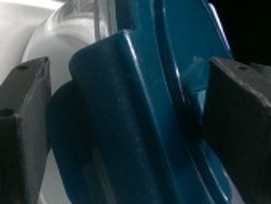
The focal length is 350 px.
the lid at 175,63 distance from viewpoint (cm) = 9.8
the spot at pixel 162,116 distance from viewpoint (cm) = 7.8
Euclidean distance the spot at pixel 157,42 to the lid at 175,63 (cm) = 0.8
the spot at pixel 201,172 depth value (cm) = 9.3
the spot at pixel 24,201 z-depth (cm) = 7.7
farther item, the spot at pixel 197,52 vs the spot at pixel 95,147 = spot at pixel 197,52
